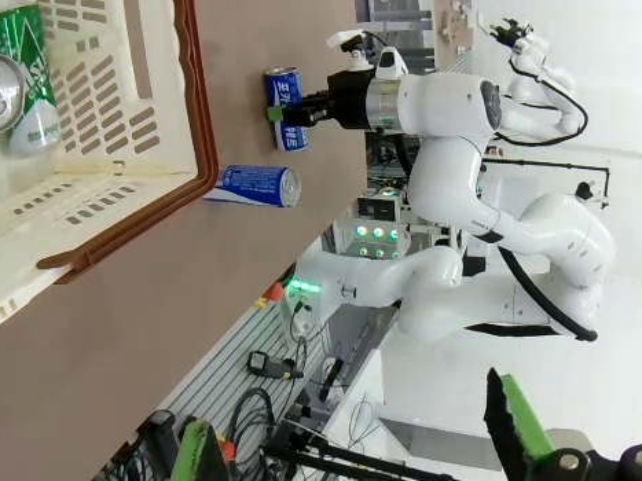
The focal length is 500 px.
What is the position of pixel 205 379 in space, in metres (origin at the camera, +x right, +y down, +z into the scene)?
(-0.232, 0.278, 0.953)

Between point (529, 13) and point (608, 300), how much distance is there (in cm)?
272.8

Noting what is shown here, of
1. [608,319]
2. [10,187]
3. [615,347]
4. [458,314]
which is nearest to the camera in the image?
[10,187]

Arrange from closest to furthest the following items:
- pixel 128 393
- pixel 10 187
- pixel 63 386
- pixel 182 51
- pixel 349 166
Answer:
pixel 182 51 < pixel 10 187 < pixel 63 386 < pixel 128 393 < pixel 349 166

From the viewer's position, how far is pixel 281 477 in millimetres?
1122

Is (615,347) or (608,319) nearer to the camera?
(615,347)

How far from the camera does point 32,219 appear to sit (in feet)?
1.116

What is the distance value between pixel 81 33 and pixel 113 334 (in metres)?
0.343

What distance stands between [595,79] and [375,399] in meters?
3.721

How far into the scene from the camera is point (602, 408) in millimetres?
3092

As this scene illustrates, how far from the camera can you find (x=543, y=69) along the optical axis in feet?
8.090

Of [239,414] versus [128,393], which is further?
[239,414]

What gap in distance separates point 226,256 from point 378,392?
102.8 centimetres

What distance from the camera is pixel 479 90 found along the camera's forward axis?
2.045ft

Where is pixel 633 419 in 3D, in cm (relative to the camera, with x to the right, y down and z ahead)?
(224.3, 125.2, 291.6)

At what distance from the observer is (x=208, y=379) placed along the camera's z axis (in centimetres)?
96.5

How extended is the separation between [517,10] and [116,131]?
4.415m

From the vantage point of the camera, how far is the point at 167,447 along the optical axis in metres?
0.793

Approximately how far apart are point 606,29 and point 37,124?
4.498 metres

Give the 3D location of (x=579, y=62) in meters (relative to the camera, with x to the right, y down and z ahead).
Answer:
(2.256, -1.596, 3.794)

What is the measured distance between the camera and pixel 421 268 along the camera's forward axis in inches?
43.41

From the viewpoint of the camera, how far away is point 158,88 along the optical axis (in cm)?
34.7

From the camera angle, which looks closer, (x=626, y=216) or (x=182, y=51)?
(x=182, y=51)
